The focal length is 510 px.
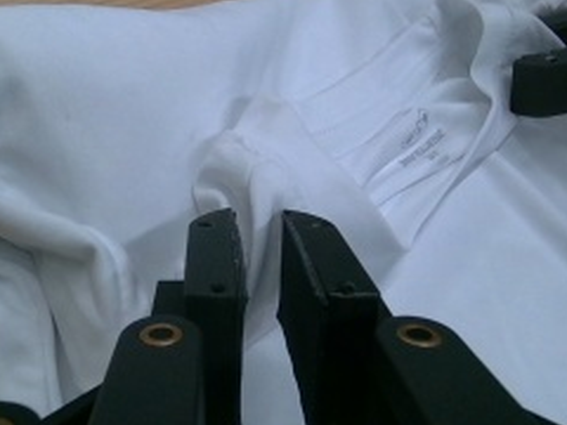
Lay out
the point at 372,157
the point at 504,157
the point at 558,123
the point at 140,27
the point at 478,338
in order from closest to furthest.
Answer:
1. the point at 140,27
2. the point at 478,338
3. the point at 372,157
4. the point at 504,157
5. the point at 558,123

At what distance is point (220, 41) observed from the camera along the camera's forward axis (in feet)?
0.464

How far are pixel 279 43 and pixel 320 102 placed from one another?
0.076 feet

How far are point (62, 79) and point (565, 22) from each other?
19.2 centimetres

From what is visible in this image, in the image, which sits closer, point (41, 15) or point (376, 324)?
point (376, 324)

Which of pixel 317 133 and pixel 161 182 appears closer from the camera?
pixel 161 182

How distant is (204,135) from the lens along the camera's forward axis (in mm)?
123

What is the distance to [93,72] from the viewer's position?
100mm

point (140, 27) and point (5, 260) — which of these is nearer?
point (5, 260)

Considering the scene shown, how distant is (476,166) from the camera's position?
189mm

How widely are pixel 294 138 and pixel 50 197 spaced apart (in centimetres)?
6.1

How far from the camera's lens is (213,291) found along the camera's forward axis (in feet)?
0.246

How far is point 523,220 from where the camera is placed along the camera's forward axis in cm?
18.4

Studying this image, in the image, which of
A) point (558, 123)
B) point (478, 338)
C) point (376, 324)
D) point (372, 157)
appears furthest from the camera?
point (558, 123)

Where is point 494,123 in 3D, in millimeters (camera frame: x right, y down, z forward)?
(75, -32, 197)

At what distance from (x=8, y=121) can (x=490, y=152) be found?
0.535 feet

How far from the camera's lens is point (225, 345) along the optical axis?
0.073 m

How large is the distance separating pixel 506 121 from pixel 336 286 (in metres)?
0.153

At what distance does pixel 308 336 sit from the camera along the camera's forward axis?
76mm

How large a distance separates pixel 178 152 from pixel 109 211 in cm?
2.5

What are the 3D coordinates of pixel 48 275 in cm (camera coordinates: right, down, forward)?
(-4.3, 1.1, 8.8)

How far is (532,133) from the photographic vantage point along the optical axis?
21.0 cm

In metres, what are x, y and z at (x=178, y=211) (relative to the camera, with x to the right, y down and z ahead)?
(-0.023, 0.000, 0.110)
